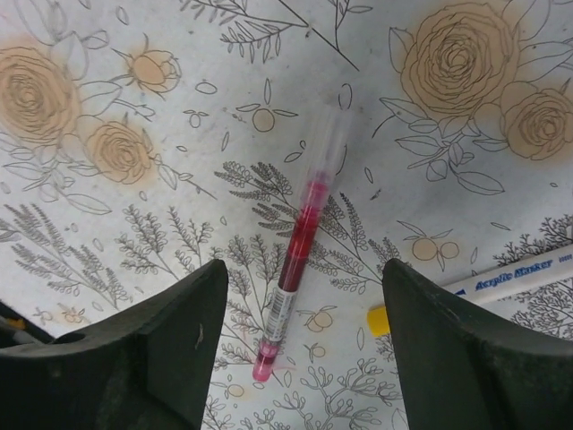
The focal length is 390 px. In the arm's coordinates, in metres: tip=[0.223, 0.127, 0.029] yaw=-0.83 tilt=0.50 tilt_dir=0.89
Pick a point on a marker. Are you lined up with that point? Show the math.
Marker: at (332, 121)
Going straight down, the gripper lands at: (308, 246)
Offset right in the image ≈ 0.009 m
Offset up in the image ≈ 0.051 m
Image right, in the arm's axes = (cos(yaw), sin(yaw)) = (cos(-0.83), sin(-0.83)) = (0.675, -0.738)
Image up, in the arm's axes = (-sin(yaw), cos(yaw)) = (0.738, 0.675)
Move = offset right × image right + offset up × image up = 0.009 × (0.675, -0.738) + 0.051 × (0.738, 0.675) = (0.044, 0.028) m
New position = tip + move = (0.223, 0.127) + (0.044, 0.028) = (0.267, 0.155) m
Length of the move = √(0.044² + 0.028²) = 0.052 m
Lined up (within 0.02 m)? 0.052 ≥ 0.02, so no
